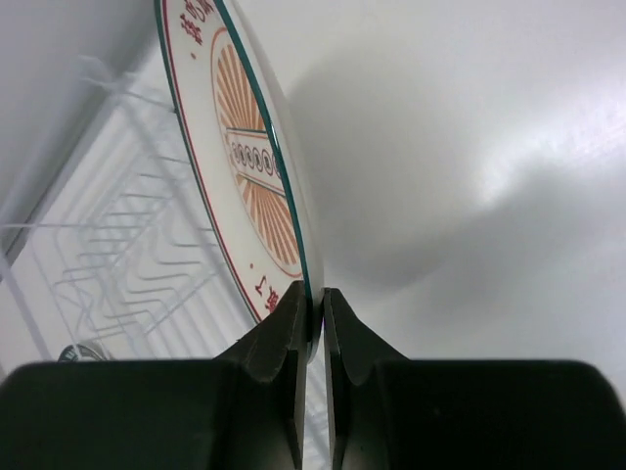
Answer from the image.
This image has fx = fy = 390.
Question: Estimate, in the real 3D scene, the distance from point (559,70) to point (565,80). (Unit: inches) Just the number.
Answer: 0.3

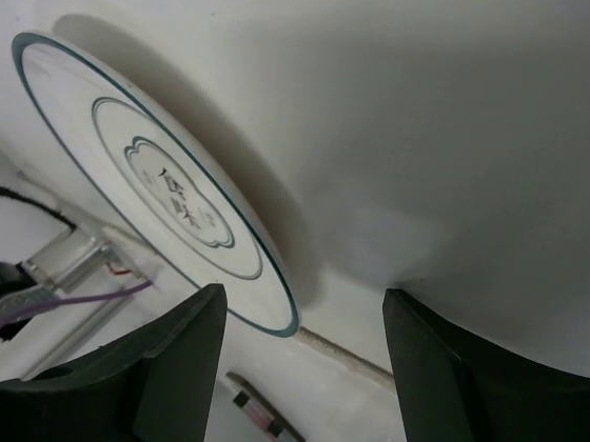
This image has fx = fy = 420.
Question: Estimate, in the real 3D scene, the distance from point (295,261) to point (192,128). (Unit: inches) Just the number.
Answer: 2.7

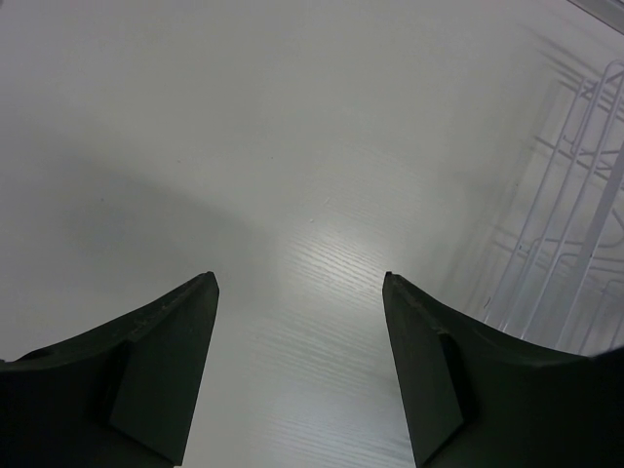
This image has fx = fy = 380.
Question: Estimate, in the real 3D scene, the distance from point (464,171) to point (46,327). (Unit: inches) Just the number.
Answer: 14.5

